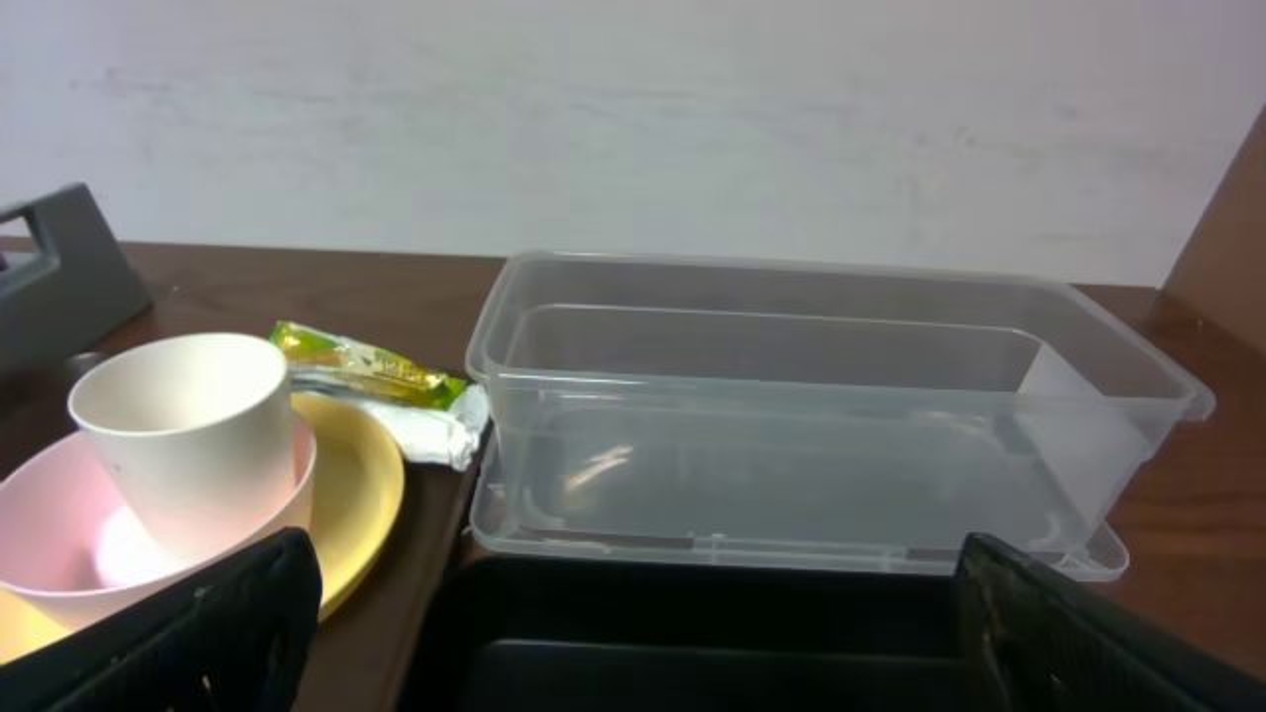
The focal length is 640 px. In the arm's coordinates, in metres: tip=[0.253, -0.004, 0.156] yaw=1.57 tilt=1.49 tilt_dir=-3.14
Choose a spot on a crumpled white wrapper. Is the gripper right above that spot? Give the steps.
Crumpled white wrapper: pixel (436, 420)
Where the gripper would land: below the image
Offset right in the image ≈ -0.103 m
Offset up in the image ≈ 0.217 m
Image right, in the arm's axes = (cos(yaw), sin(yaw)) = (cos(1.57), sin(1.57)) = (0.001, 1.000)
Image up, in the arm's axes = (-sin(yaw), cos(yaw)) = (-1.000, 0.001)
Move = offset right × image right + offset up × image up = -0.103 × (0.001, 1.000) + 0.217 × (-1.000, 0.001) = (-0.217, -0.103) m
Target = tip + move = (0.253, -0.004) + (-0.217, -0.103) = (0.036, -0.107) m
Length of the move = √((-0.217)² + (-0.103)²) = 0.240 m
Lined up (within 0.02 m)? 0.240 ≥ 0.02, so no
